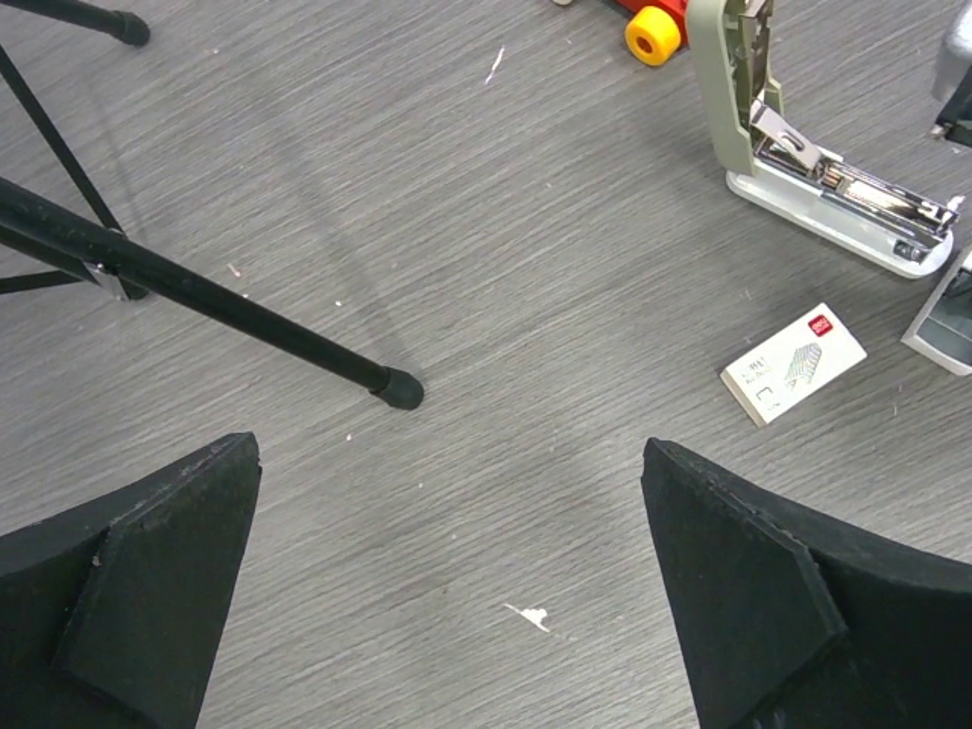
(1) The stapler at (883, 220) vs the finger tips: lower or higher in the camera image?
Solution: The stapler at (883, 220) is higher in the camera image.
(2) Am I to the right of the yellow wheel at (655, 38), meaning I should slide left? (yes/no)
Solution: no
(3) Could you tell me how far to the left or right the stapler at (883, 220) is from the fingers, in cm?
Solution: That's 19.5 cm right.
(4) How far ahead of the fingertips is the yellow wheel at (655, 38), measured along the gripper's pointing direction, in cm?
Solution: Around 25.7 cm to go.
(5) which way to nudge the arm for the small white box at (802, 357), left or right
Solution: Right for the small white box at (802, 357).
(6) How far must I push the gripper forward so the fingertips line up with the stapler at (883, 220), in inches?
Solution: Approximately 6.2 in.
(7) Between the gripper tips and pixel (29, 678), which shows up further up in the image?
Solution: In the image, the gripper tips appear further up.
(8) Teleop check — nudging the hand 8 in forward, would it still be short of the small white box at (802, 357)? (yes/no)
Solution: no
